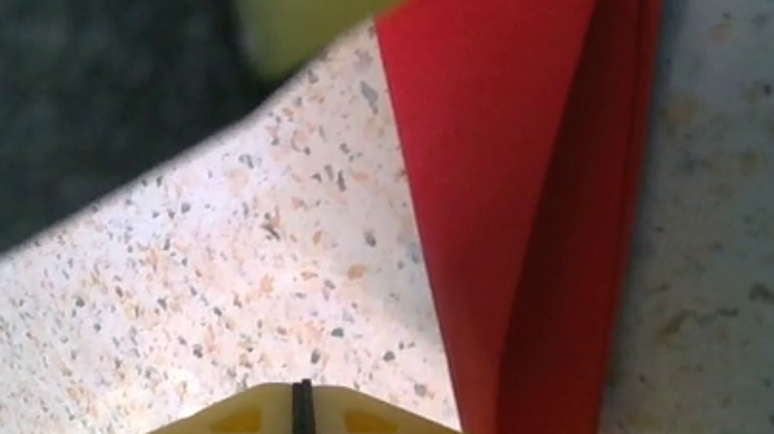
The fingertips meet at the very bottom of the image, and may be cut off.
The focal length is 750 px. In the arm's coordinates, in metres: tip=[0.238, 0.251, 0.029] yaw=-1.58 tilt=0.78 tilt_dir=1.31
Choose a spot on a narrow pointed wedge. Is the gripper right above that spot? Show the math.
Narrow pointed wedge: pixel (539, 178)
Where the gripper would land: (410, 352)
Gap right in the image ≈ 0.019 m
Gap up in the image ≈ 0.030 m
Image right, in the arm's axes = (cos(yaw), sin(yaw)) = (cos(-1.58), sin(-1.58)) = (-0.009, -1.000)
Image up, in the arm's axes = (-sin(yaw), cos(yaw)) = (1.000, -0.009)
Move = gap right × image right + gap up × image up = 0.019 × (-0.009, -1.000) + 0.030 × (1.000, -0.009) = (0.030, -0.019) m
New position = tip + move = (0.238, 0.251) + (0.030, -0.019) = (0.268, 0.232) m
Distance to move = √(0.030² + (-0.019)²) = 0.036 m
Lined up (within 0.02 m)? 0.036 ≥ 0.02, so no
